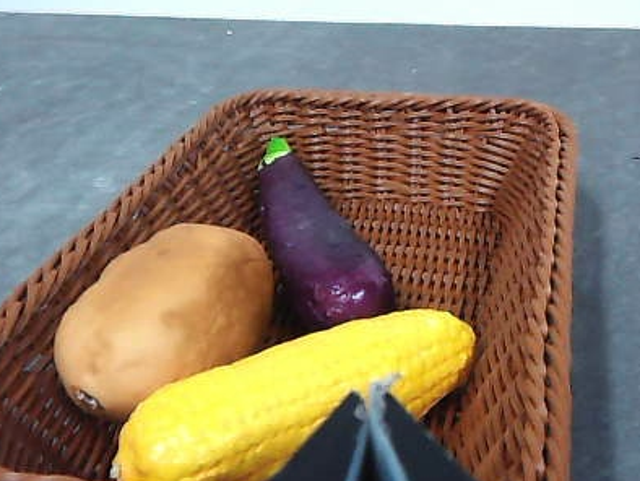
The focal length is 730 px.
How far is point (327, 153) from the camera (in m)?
0.410
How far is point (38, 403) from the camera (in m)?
0.251
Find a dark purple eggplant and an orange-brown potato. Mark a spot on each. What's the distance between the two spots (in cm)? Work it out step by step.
Dark purple eggplant: at (315, 255), depth ≈ 29.3 cm
Orange-brown potato: at (161, 314), depth ≈ 24.3 cm
Gap across the image ≈ 5.1 cm
Depth gap = 29.3 − 24.3 = 5.0 cm
Distance = √(gap across the image² + depth gap²) = √(5.1² + 5.0²) = 7.1 cm
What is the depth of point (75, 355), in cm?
24.1
